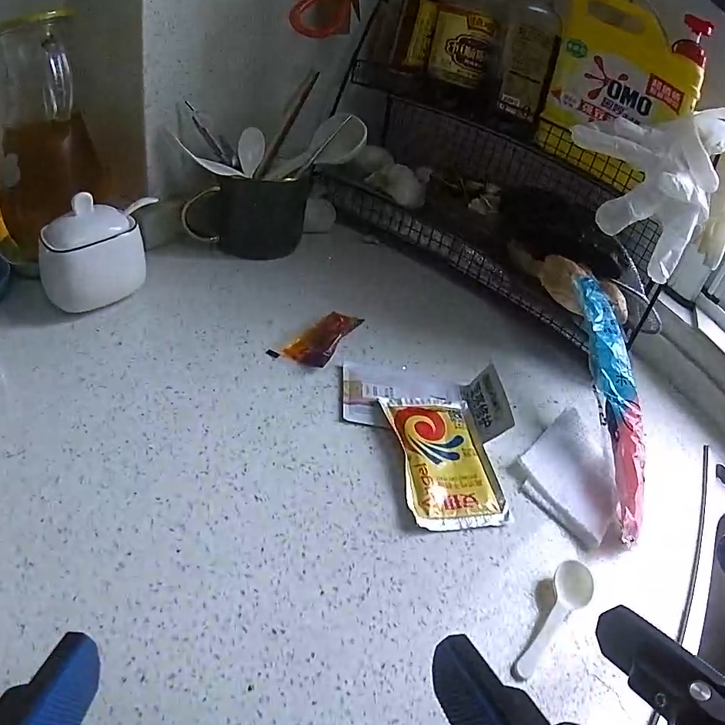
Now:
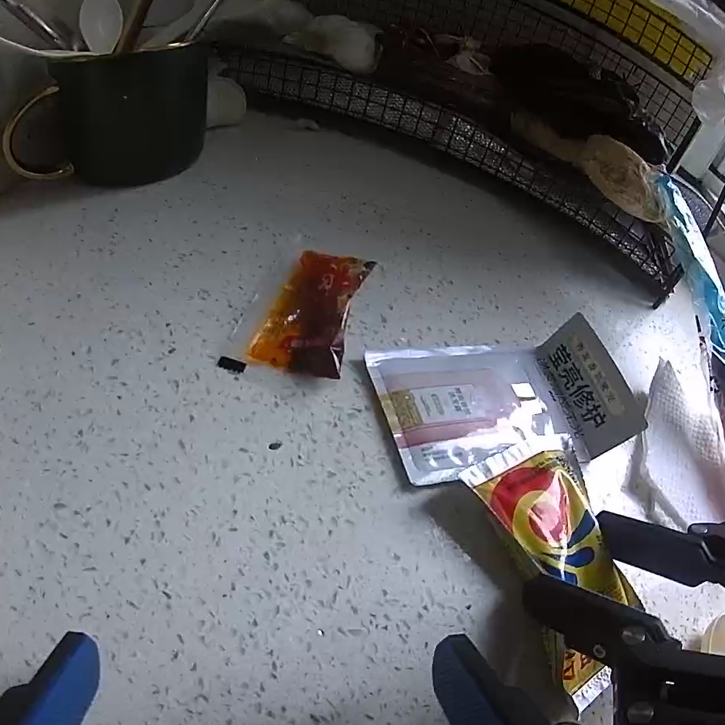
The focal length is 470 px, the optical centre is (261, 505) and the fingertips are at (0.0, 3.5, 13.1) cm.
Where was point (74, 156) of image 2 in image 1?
[220, 232]
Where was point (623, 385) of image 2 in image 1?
[504, 401]
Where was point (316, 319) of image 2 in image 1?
[322, 342]
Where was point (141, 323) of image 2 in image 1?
[234, 327]
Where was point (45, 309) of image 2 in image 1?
[186, 309]
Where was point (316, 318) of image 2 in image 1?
[322, 341]
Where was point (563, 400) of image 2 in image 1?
[468, 412]
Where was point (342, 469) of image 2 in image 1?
[310, 406]
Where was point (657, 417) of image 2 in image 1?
[552, 440]
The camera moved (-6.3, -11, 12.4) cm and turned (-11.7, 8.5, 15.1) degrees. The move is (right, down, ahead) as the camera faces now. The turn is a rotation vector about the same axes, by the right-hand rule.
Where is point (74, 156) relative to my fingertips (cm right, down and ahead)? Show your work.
Match in image 1: (220, 232)
Lens distortion: too large to triangulate
Depth by eye ≈ 18.6 cm
Right of the camera ≈ -10.1 cm
Down from the camera ≈ -18.7 cm
Offset = (right, down, depth) − fingertips = (-10.1, -18.7, 18.6) − (0.0, 3.5, 13.1) = (-10.1, -22.2, 5.5) cm
Between the fingers? no
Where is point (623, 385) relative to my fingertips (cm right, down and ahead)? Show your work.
Match in image 1: (504, 401)
Lens distortion: too large to triangulate
Depth by eye ≈ 15.0 cm
Right of the camera ≈ 15.2 cm
Down from the camera ≈ -5.1 cm
Offset = (right, down, depth) − fingertips = (15.2, -5.1, 15.0) − (0.0, 3.5, 13.1) = (15.2, -8.6, 1.9) cm
Between the fingers? no
